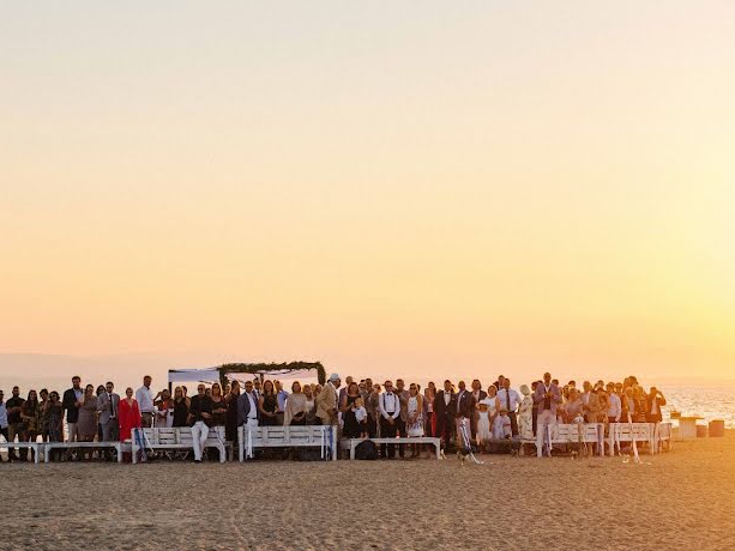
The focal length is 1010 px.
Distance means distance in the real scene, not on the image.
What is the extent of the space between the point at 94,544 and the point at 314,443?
39.0ft

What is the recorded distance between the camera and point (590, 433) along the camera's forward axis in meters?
22.8

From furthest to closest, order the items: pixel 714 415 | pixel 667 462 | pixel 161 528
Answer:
pixel 714 415
pixel 667 462
pixel 161 528

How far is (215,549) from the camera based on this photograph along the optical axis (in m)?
10.1

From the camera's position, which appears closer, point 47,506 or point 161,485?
point 47,506

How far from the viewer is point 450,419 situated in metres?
23.5

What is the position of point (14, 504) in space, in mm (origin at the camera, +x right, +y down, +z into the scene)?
(-4915, 3205, 13889)

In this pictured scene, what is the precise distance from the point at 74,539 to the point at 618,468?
1151 centimetres

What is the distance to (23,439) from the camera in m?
24.2

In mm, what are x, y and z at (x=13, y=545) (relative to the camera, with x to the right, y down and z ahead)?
(-3682, 2817, 10361)

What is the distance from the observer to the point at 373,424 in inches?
921

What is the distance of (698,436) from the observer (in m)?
31.6

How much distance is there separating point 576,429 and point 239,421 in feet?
24.4

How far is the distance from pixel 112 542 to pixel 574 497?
677cm

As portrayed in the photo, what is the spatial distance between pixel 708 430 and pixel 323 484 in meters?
19.1

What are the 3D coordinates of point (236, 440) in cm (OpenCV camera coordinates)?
(-290, 366, 2230)

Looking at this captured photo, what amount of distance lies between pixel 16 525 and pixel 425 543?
4.98 m

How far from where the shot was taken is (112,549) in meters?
10.1

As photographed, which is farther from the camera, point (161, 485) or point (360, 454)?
point (360, 454)

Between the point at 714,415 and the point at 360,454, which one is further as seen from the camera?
the point at 714,415

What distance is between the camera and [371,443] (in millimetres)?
22311

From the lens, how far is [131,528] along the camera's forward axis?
37.5 ft

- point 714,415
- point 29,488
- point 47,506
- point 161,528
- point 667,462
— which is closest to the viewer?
point 161,528
